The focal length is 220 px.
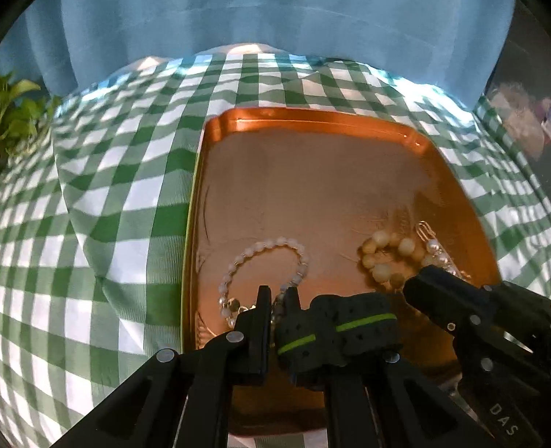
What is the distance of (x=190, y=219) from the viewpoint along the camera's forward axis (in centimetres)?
13.4

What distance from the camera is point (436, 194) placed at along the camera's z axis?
0.189 meters

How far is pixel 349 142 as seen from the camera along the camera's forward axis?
21.3 centimetres

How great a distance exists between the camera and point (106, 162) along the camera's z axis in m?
0.178

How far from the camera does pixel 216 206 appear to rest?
160 millimetres

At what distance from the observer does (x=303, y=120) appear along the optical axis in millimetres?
214

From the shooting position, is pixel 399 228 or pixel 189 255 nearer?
pixel 189 255

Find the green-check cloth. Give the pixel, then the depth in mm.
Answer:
[104, 213], 146 mm

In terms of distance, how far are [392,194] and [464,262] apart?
9.7 cm

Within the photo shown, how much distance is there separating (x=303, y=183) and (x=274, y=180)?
0.024 meters

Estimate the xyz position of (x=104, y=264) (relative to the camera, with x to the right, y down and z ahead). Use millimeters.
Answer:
(-121, 27, 123)

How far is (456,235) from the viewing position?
164mm

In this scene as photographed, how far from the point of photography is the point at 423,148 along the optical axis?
0.219 m

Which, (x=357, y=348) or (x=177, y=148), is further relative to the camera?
(x=177, y=148)

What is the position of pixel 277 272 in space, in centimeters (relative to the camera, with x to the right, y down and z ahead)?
(0.1, 3.0, 13.7)

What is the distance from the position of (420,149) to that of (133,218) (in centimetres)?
30.5

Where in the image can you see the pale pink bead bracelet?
[272,244]

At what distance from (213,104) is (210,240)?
17.2 cm

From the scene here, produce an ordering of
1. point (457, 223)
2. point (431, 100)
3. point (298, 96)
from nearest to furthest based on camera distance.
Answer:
point (457, 223) → point (298, 96) → point (431, 100)
